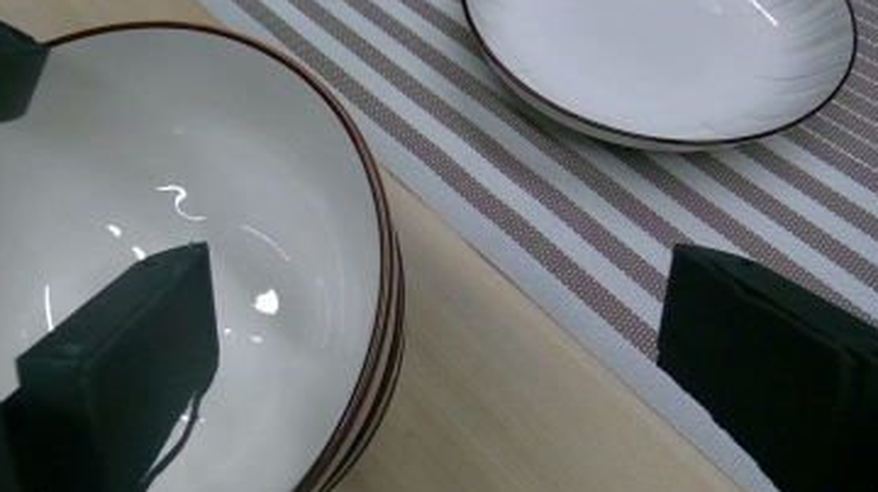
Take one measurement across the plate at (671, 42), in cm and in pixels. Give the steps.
True size ≈ 16.5 cm
Edges: (481, 45), (854, 45)
Size in pixels = 854 − 481 = 373 px
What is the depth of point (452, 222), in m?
0.236
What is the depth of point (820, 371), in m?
0.061
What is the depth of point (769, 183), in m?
0.241
